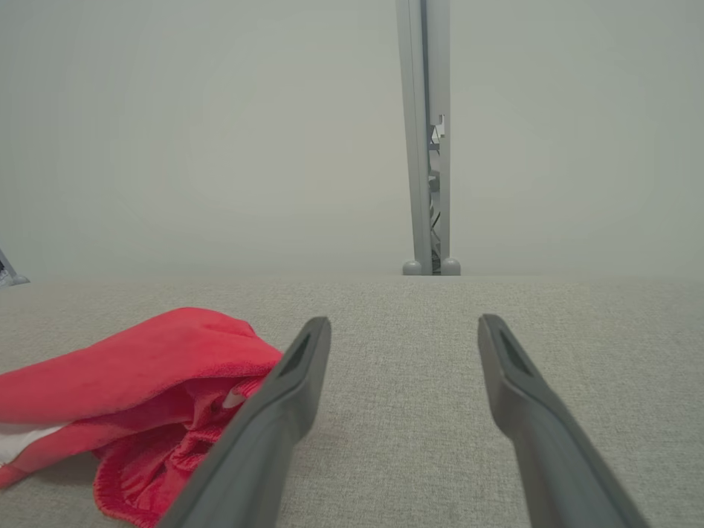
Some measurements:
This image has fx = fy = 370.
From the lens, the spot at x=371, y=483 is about 20.2 cm away.
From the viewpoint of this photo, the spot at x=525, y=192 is 62.3 cm away.
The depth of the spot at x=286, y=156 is 69.7 cm.
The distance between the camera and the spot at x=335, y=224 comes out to 73.7 cm.
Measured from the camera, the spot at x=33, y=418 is 21.3 cm away.
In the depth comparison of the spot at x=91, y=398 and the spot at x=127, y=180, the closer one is the spot at x=91, y=398.
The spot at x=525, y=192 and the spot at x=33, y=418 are 66.7 cm apart.
